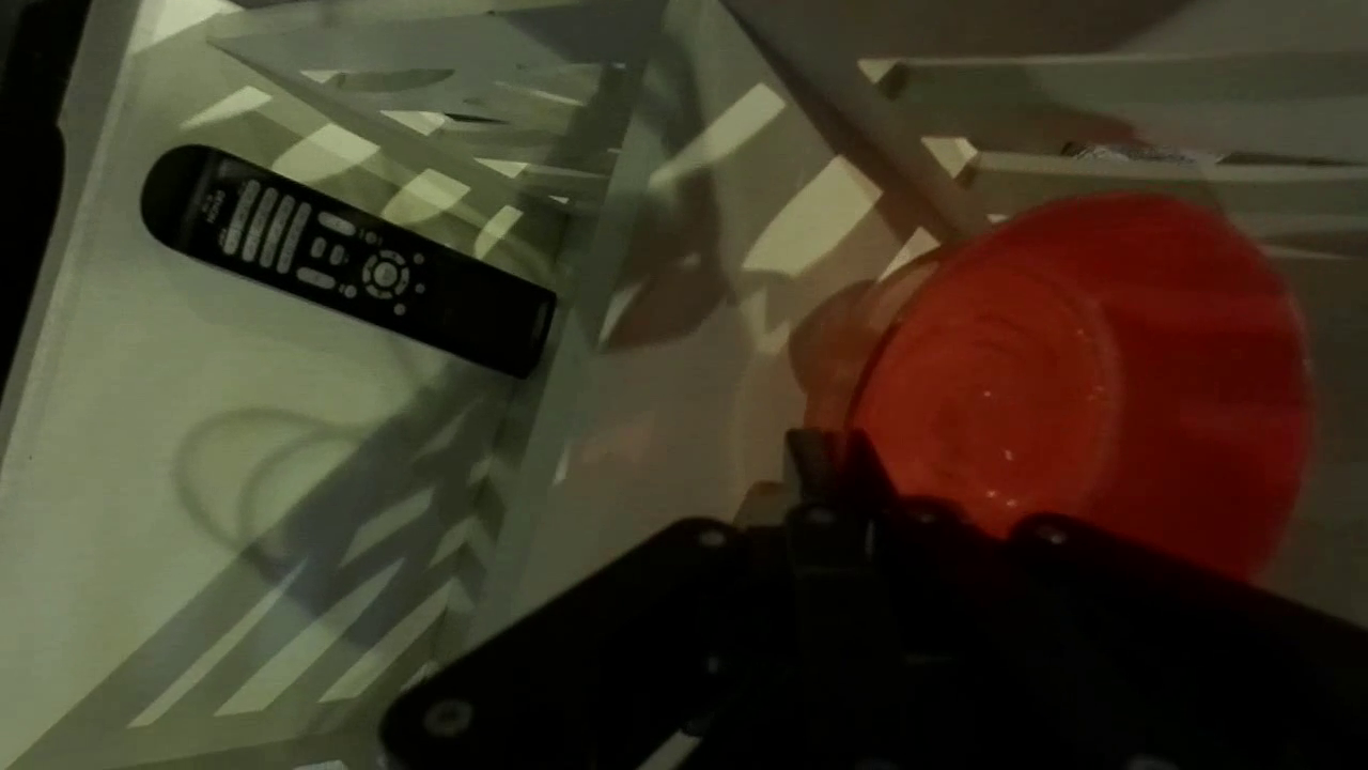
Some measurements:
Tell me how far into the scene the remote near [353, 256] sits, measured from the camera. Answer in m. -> Roughly 0.406 m.
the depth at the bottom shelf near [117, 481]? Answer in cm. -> Roughly 38.0 cm.
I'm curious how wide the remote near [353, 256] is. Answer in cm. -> Roughly 5.2 cm.
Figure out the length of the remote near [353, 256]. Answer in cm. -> Roughly 23.2 cm.
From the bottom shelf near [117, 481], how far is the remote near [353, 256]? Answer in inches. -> Roughly 6.1 in.
